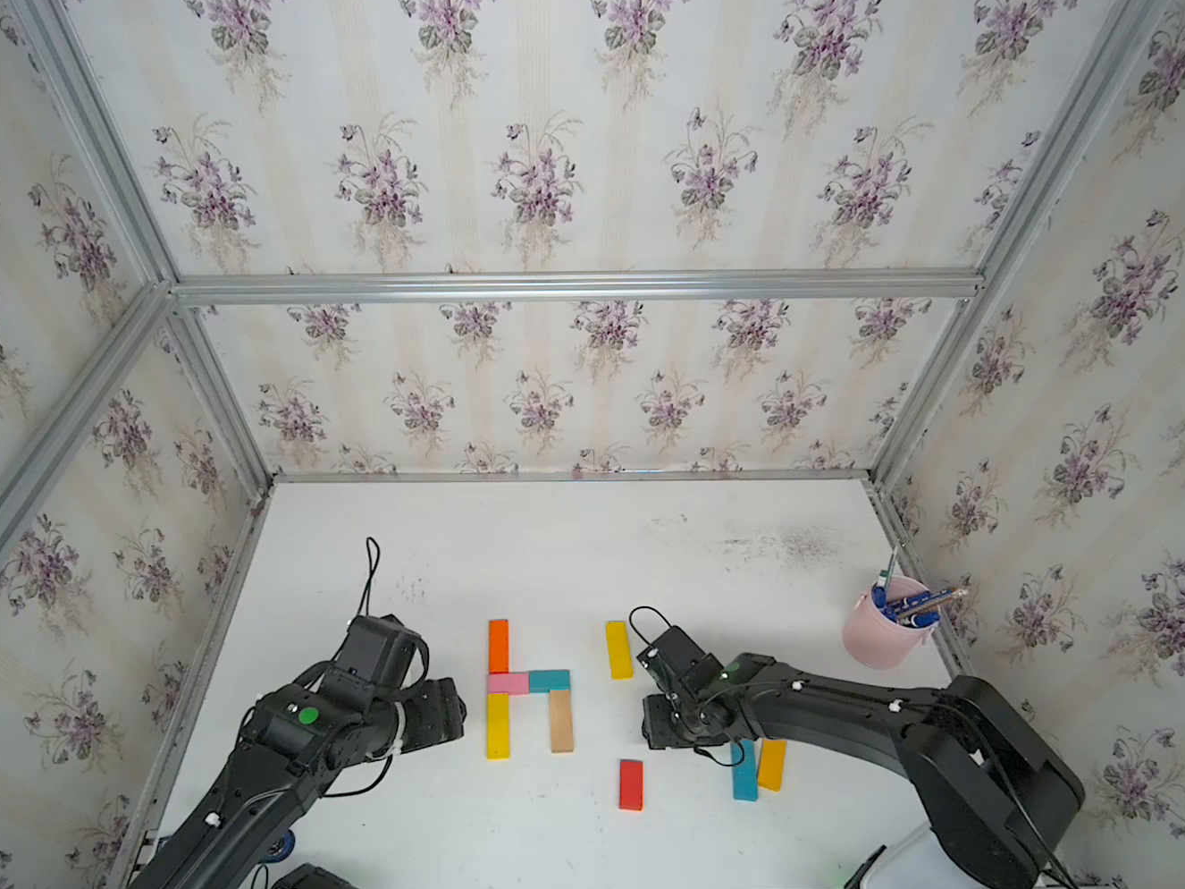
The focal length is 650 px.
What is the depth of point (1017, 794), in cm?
46.9
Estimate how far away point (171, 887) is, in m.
0.428
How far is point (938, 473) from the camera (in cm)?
111.8
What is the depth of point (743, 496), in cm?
121.8
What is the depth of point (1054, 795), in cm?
46.8
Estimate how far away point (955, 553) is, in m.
1.085
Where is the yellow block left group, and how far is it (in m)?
(499, 706), 0.933 m
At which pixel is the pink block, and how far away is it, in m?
(497, 681), 0.968 m
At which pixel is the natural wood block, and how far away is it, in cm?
(562, 709), 92.5 cm
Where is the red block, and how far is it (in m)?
(630, 772), 0.869 m
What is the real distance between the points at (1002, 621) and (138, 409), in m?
1.292
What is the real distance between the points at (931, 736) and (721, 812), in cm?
43.7
